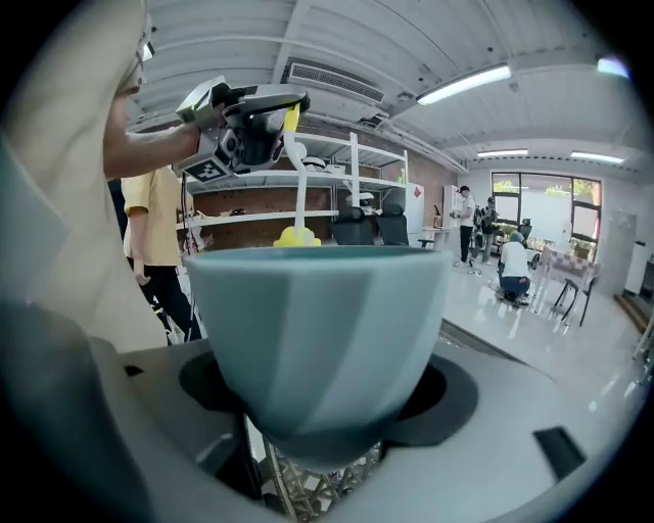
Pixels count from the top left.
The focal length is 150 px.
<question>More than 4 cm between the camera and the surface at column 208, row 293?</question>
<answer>yes</answer>
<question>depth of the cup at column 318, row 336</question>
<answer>approx. 6.8 cm</answer>
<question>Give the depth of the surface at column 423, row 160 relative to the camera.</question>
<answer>approx. 301.4 cm</answer>
